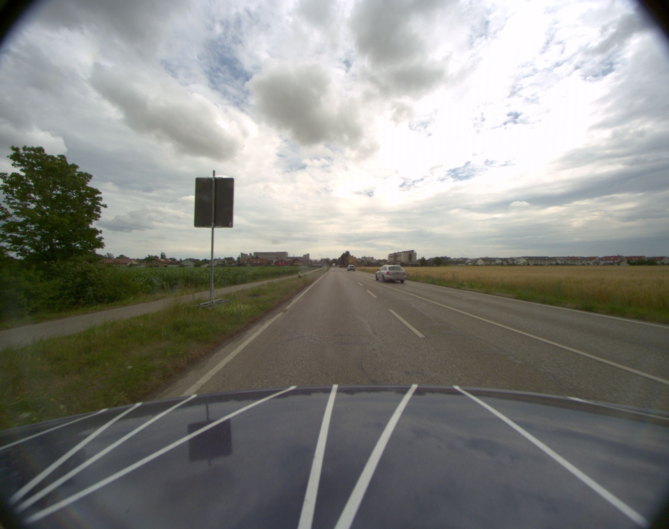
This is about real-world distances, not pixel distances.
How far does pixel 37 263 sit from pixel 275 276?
84.0 feet

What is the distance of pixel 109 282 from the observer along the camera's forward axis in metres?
10.2

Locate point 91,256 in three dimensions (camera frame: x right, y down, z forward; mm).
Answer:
(-11621, -481, 11167)

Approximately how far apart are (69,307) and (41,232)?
3249 mm

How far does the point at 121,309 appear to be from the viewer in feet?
30.6

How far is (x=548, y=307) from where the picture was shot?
8.68 metres

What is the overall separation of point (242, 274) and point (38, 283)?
1459 centimetres

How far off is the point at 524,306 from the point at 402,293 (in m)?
5.50

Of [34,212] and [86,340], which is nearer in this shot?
[86,340]

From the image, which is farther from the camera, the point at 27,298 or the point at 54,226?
the point at 54,226

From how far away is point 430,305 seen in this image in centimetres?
910

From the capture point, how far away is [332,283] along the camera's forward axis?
2027cm

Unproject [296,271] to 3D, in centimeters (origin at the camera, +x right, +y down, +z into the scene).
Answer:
(-886, 95, 5252)

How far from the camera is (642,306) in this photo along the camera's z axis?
7.12m

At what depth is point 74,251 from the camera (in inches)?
399

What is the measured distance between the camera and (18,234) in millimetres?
9675

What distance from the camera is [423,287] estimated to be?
17.0m

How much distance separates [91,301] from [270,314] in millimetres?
7761

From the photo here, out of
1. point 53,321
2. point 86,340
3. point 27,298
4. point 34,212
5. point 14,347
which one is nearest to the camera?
point 86,340

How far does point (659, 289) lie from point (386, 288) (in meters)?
10.9

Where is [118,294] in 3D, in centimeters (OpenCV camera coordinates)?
(-965, 123, 1043)

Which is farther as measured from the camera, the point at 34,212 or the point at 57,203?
the point at 57,203

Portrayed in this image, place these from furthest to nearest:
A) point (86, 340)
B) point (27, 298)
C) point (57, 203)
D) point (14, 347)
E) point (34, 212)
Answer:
point (57, 203) > point (34, 212) > point (27, 298) > point (14, 347) > point (86, 340)
